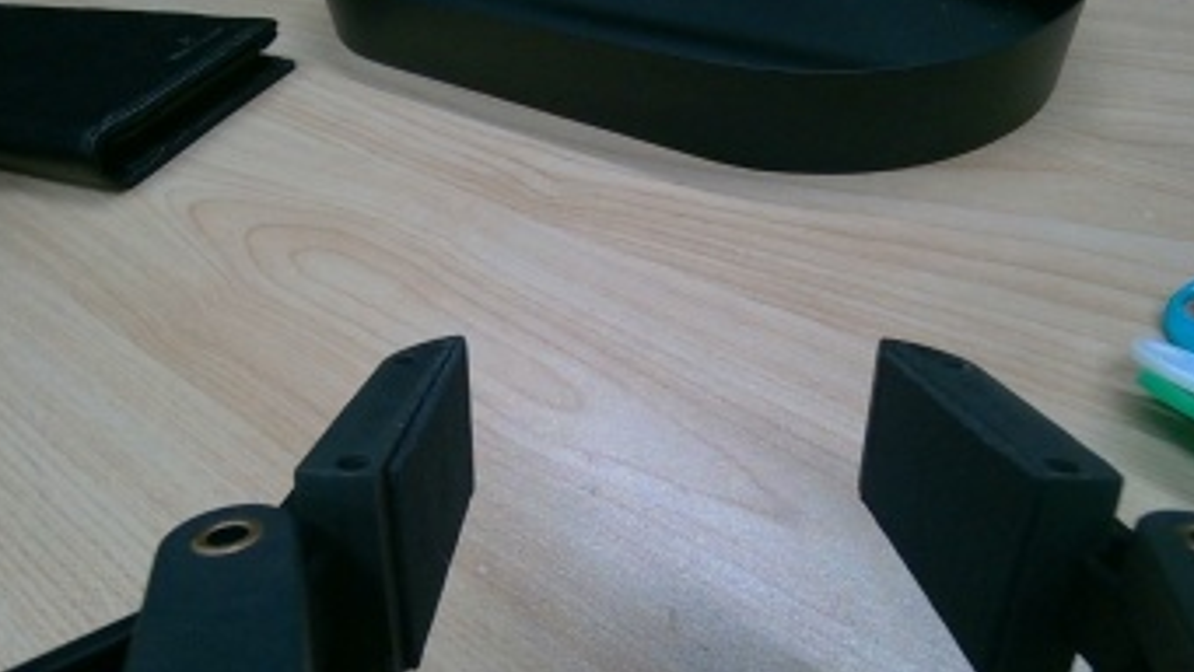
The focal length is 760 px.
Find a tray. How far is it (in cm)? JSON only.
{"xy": [901, 71], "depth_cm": 18.9}
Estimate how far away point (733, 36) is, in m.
0.277
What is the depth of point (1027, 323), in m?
0.167
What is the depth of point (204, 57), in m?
0.266
